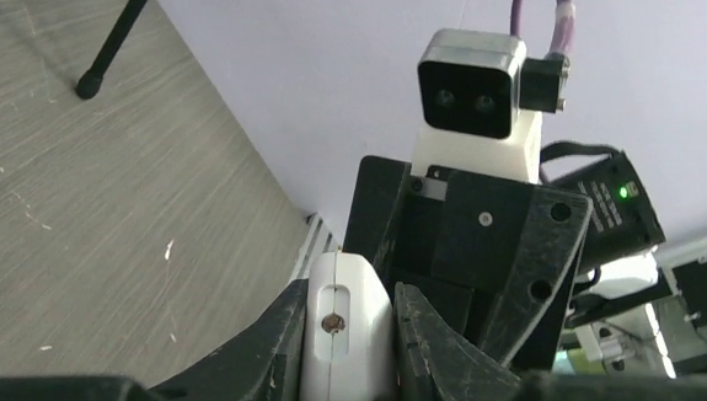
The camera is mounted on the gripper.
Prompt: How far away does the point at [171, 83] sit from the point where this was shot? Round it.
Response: 0.65 m

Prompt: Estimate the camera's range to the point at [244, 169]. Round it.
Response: 0.72 m

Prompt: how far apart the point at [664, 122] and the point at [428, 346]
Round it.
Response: 0.77 m

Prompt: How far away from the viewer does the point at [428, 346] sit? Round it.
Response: 0.09 m

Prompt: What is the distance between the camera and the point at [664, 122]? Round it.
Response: 0.73 m

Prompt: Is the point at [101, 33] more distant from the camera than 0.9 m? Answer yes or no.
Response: no

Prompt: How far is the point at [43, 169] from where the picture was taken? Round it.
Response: 0.43 m

